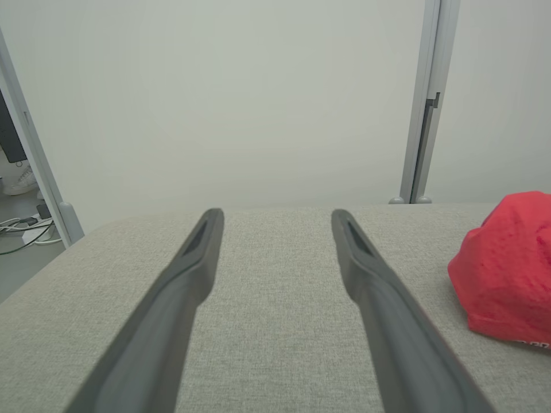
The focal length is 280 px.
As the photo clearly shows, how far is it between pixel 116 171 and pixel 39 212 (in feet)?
2.51

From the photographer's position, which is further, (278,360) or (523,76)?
(523,76)

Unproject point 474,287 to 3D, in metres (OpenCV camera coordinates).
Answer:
(0.159, 0.065, 0.217)

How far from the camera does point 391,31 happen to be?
0.56 metres

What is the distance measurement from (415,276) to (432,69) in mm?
529

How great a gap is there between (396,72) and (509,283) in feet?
1.78

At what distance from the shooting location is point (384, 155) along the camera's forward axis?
68.6cm

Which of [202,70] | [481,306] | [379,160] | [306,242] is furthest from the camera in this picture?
[379,160]

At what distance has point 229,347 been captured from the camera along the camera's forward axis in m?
0.23

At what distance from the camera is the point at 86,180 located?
805mm

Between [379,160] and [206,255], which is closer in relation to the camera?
[206,255]

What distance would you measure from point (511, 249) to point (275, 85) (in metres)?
0.56

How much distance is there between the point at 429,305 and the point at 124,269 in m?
0.34

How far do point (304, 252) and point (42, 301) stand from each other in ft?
0.97

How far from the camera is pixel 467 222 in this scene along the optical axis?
37.3cm

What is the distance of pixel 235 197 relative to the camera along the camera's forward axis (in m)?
0.78

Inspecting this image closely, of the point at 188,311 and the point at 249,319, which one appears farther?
the point at 249,319

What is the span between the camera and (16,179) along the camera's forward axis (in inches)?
64.34

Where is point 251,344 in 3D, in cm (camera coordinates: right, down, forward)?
(-1.9, 11.3, 23.4)

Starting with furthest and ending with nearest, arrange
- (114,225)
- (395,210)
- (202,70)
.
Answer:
(202,70)
(114,225)
(395,210)

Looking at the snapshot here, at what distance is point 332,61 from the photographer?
599 mm

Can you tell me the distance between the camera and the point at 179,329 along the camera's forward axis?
0.228 ft

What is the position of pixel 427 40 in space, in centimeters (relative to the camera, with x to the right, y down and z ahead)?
(32.3, -35.3, 56.2)
